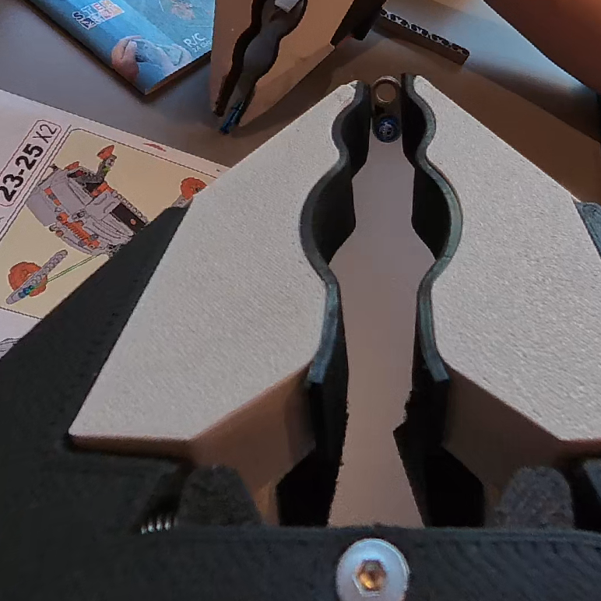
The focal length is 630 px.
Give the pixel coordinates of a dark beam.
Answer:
(423, 36)

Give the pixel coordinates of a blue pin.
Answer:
[387, 128]

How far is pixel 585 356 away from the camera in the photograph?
7.2cm

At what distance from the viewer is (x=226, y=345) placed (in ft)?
0.262

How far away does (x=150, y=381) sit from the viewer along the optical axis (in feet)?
0.256

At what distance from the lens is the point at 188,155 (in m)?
0.311

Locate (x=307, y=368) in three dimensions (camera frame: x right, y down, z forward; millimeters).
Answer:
(2, 7, 76)

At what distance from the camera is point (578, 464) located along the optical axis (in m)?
0.065

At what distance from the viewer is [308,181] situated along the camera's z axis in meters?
0.101

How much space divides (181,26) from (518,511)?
0.338 metres

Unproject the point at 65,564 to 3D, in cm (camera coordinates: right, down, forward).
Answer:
(-2.0, 2.1, 6.6)

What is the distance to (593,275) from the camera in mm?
80

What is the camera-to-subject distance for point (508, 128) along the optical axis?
1.285 ft
